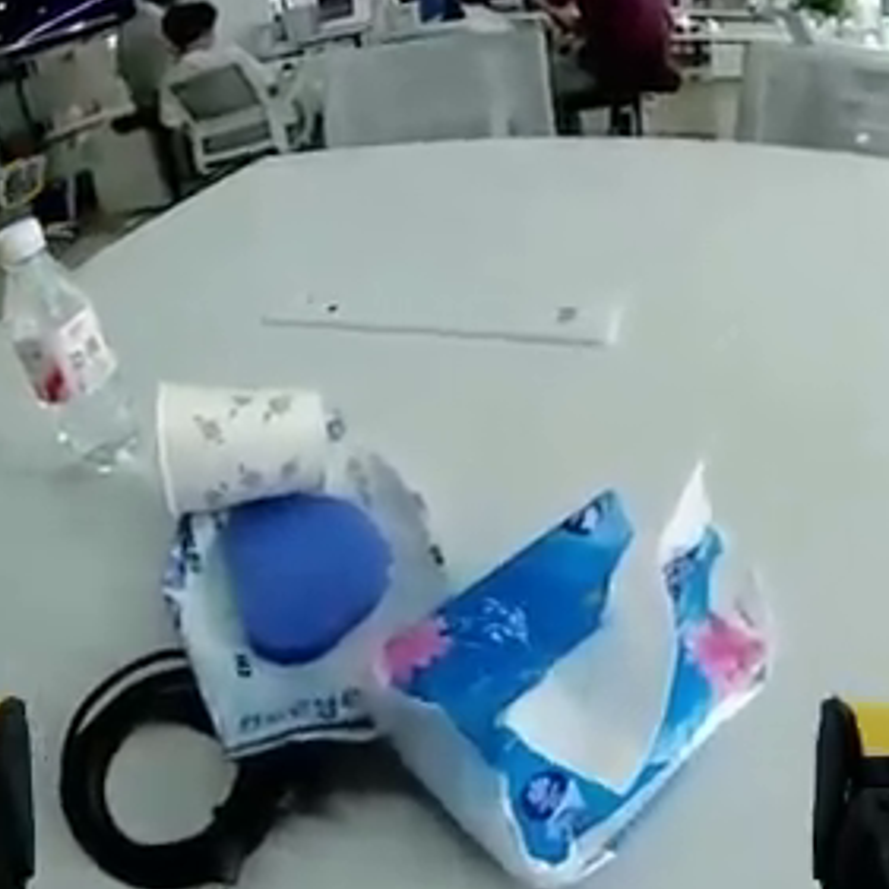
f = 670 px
Input: I'd like to know the width of the paper cup at (x=229, y=444).
Output: 57 mm
Input: What's the biggest dimension of the paper cup at (x=229, y=444)?
Output: 86 mm
